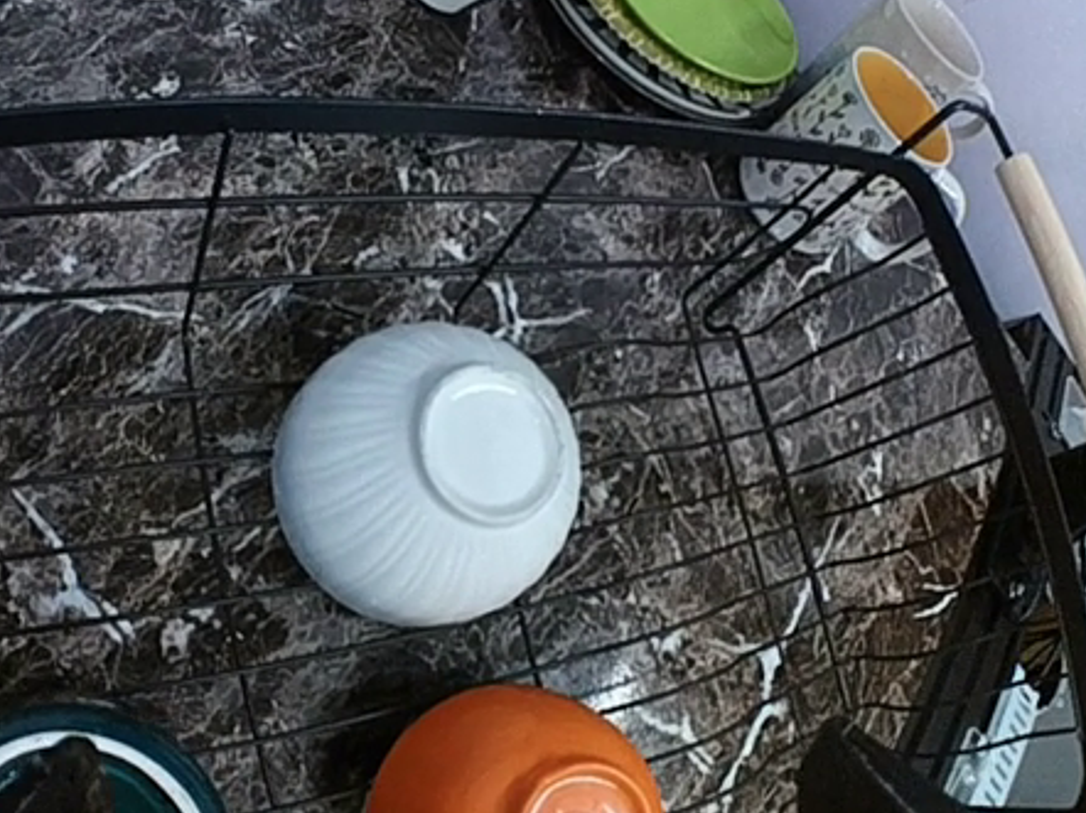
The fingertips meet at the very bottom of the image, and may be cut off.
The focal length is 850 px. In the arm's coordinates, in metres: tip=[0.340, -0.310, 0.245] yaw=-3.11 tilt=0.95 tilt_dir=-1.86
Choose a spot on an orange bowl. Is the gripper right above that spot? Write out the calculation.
Orange bowl: at (517, 809)
Spot straight below the gripper: (211, 742)
Gap right in the picture: about 0.086 m
Gap up in the picture: about -0.020 m
Picture right, in the arm's axes = (cos(yaw), sin(yaw)) = (cos(-3.11), sin(-3.11)) = (-1.000, -0.032)
Picture up, in the arm's axes = (-sin(yaw), cos(yaw)) = (0.032, -1.000)
Move = gap right * picture right + gap up * picture up = 0.086 * (-1.000, -0.032) + (-0.020) * (0.032, -1.000) = (-0.087, 0.017) m
Target = tip + move = (0.340, -0.310) + (-0.087, 0.017) = (0.253, -0.293) m
Distance to move = sqrt((-0.087)^2 + 0.017^2) = 0.089 m
Lined up (within 0.02 m)? 0.089 >= 0.02, so no
